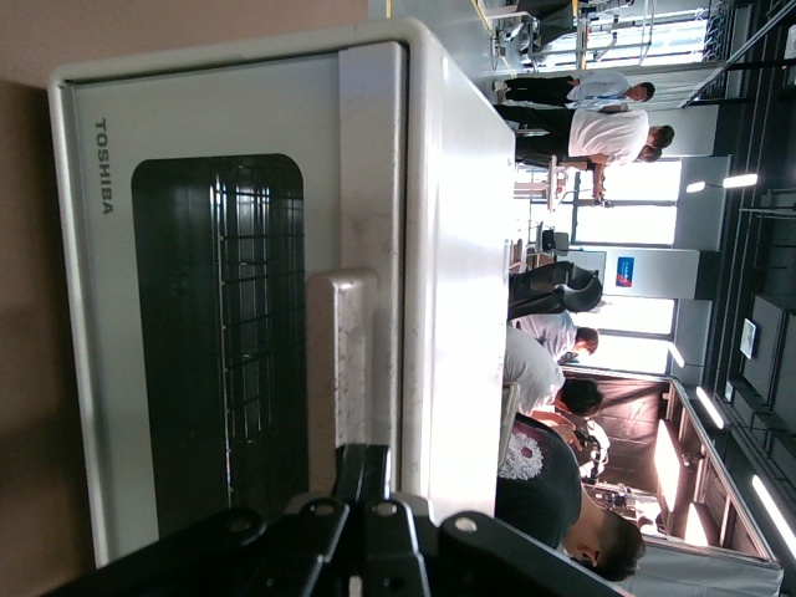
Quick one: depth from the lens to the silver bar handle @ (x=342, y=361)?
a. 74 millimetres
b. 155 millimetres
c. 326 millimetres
b
